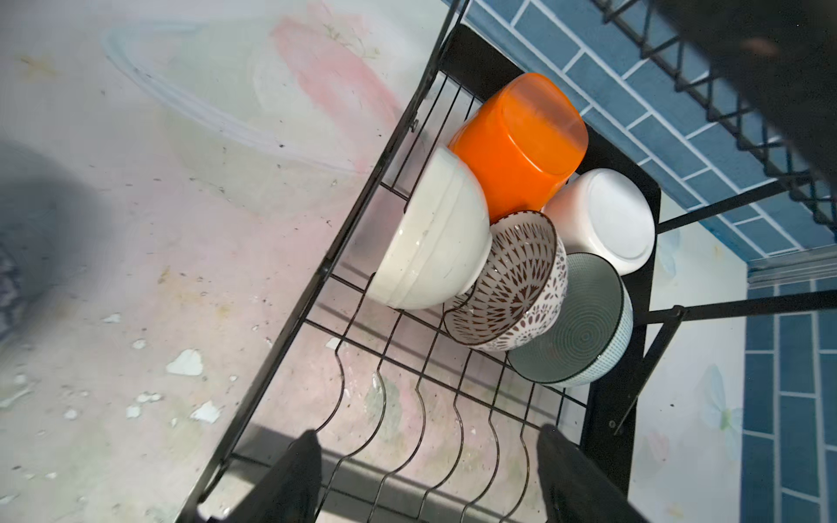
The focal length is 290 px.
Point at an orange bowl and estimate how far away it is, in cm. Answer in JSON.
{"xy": [521, 144], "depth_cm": 22.9}
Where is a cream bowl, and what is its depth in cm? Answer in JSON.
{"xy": [440, 246], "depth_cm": 17.7}
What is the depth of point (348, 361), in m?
0.246
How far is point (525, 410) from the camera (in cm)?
28.8
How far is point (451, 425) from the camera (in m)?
0.261
